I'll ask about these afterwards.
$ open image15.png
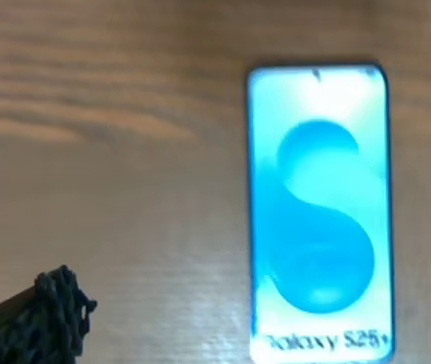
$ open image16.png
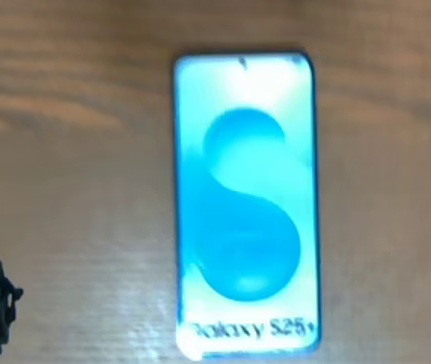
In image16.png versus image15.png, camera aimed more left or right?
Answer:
right
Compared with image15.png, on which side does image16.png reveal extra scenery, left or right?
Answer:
right
